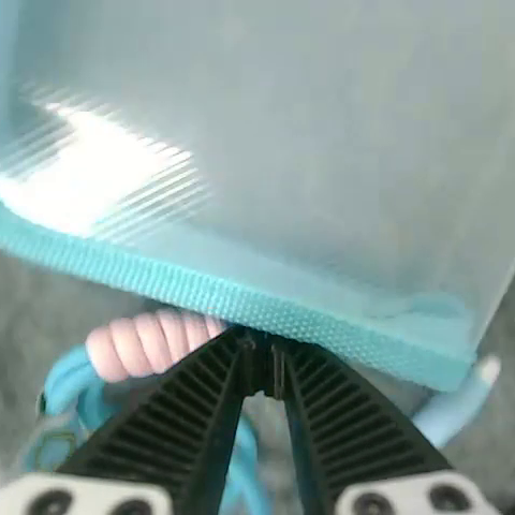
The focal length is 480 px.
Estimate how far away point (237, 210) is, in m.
0.124
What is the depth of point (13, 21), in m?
0.106
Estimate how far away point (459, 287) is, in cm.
13.3
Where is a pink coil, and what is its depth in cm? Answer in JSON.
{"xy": [141, 346], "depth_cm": 12.1}
